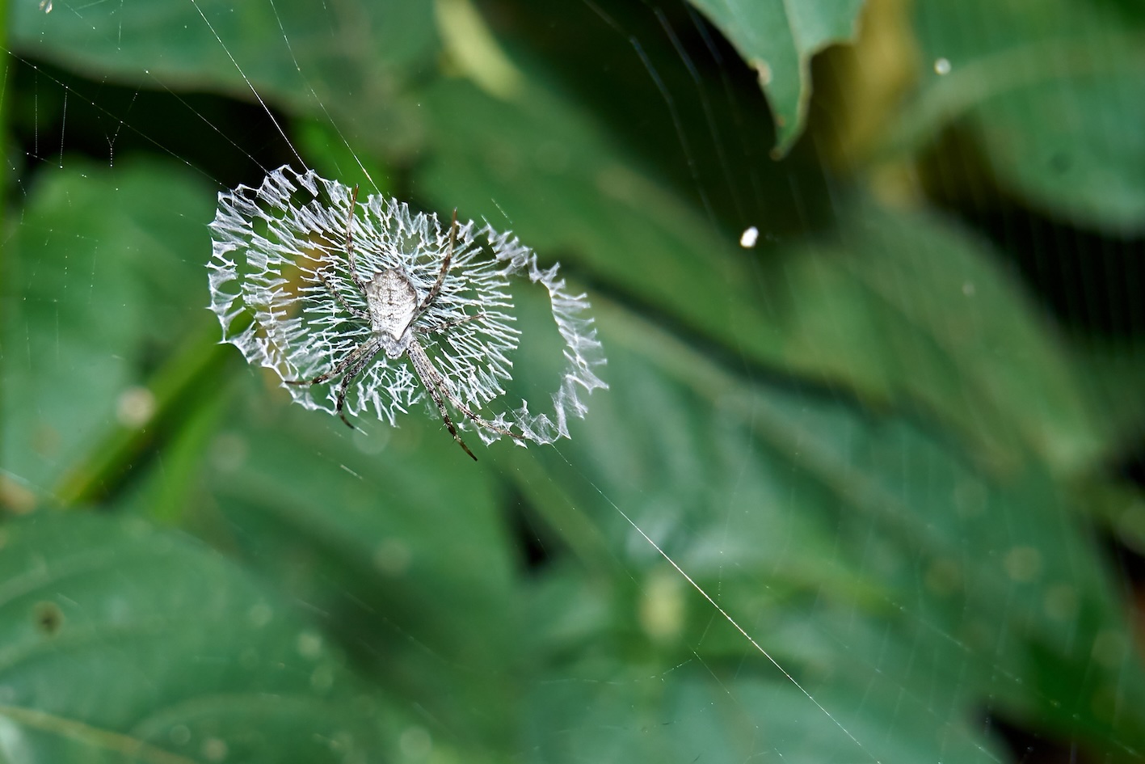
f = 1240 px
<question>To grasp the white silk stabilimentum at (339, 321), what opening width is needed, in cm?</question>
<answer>roughly 1.8 cm</answer>
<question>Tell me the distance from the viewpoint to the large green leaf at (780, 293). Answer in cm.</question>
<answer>roughly 13.8 cm</answer>
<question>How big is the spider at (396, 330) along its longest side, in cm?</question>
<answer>roughly 2.5 cm</answer>
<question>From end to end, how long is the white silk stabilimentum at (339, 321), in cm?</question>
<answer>roughly 3.5 cm</answer>
